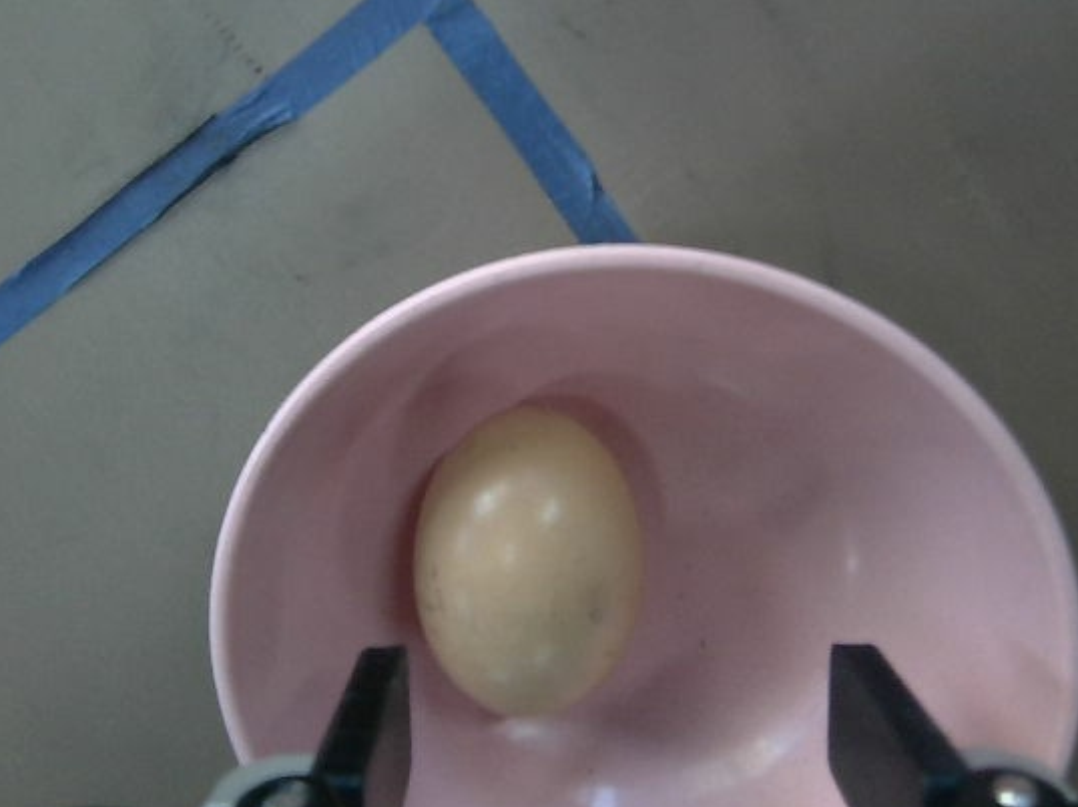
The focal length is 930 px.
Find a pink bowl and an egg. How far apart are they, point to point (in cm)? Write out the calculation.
Pink bowl: at (834, 492), depth ≈ 17.4 cm
Egg: at (526, 551), depth ≈ 16.6 cm
Difference across the image ≈ 5.8 cm
Depth difference = 17.4 - 16.6 = 0.8 cm
Straight-line distance = sqrt(difference across the image^2 + depth difference^2) = sqrt(5.8^2 + 0.8^2) = 5.9 cm
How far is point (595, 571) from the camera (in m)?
0.17
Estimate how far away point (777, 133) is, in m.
0.18
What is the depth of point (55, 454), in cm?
21.2
